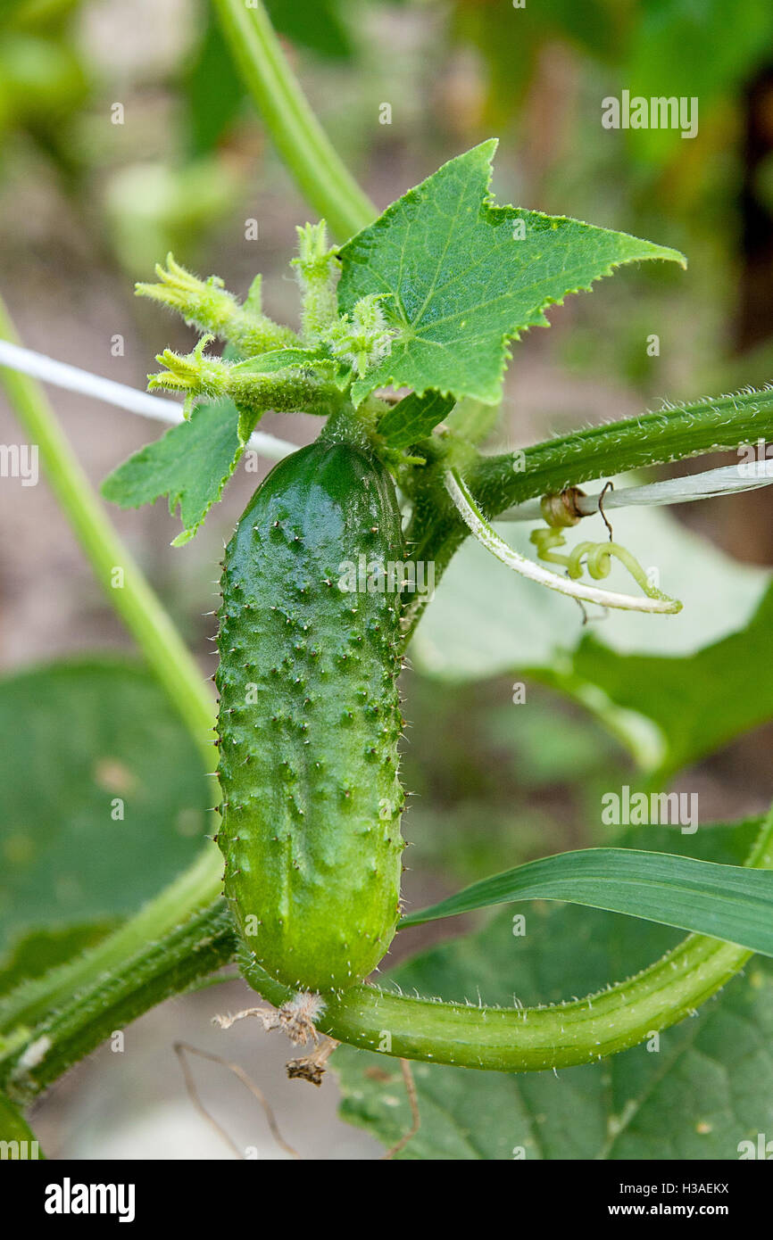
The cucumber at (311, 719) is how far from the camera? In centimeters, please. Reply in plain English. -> Along the camera's viewing axis, the cucumber at (311, 719) is 27.8 centimeters out.
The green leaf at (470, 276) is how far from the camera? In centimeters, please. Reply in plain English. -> Along the camera's viewing axis, the green leaf at (470, 276) is 27.6 centimeters out.
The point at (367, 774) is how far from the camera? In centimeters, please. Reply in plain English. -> Along the camera's viewing axis, the point at (367, 774) is 27.9 centimeters out.
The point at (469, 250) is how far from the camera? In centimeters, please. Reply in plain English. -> Along the camera's viewing axis, the point at (469, 250) is 27.7 centimeters out.
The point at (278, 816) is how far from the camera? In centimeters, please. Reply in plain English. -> Along the camera's viewing axis, the point at (278, 816) is 27.8 centimeters out.
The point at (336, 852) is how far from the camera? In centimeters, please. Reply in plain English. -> Along the camera's viewing axis, the point at (336, 852) is 27.5 centimeters out.
